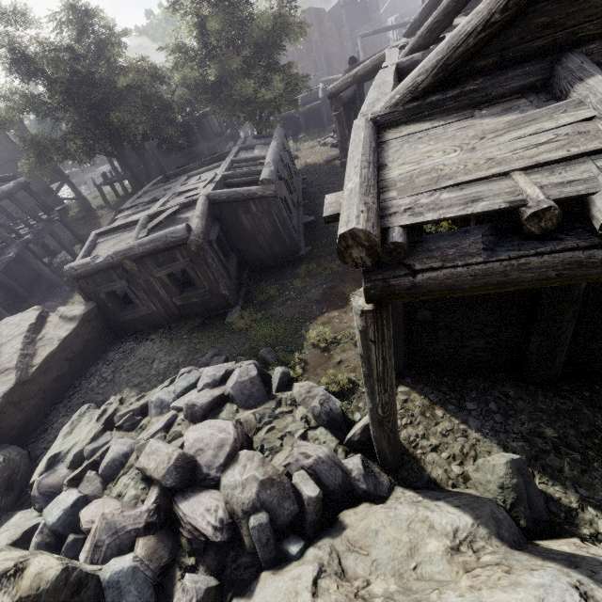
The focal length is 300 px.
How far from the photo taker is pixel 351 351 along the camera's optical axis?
742 centimetres

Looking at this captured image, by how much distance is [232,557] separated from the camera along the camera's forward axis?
427 cm

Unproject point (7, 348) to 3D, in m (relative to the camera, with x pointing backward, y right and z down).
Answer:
(-8.44, -8.21, 1.33)

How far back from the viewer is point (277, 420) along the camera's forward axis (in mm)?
5840

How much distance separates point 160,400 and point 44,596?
11.8 ft

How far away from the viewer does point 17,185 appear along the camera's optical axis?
18.0 metres

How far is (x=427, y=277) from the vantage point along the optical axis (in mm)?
2725

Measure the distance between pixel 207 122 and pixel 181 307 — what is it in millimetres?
28453

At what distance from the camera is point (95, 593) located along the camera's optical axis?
3.92 meters

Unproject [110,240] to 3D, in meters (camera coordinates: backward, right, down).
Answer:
(-10.69, -6.76, -2.15)

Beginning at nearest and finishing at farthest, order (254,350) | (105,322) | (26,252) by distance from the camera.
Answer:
(254,350), (105,322), (26,252)

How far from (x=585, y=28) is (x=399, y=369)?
17.8 feet

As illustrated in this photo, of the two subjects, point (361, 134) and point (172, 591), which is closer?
point (361, 134)

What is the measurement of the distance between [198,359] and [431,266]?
769cm

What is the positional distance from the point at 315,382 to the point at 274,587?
3.65 meters

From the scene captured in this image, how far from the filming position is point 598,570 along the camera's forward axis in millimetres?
2725

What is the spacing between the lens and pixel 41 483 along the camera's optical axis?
18.4 feet

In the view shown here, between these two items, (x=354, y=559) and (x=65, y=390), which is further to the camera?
(x=65, y=390)

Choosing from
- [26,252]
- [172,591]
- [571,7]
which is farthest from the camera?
[26,252]

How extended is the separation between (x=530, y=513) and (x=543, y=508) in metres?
0.27

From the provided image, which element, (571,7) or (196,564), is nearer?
(571,7)

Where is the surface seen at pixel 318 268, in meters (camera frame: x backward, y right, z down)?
(-10.70, 0.62, -1.15)

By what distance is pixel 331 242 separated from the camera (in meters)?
12.0
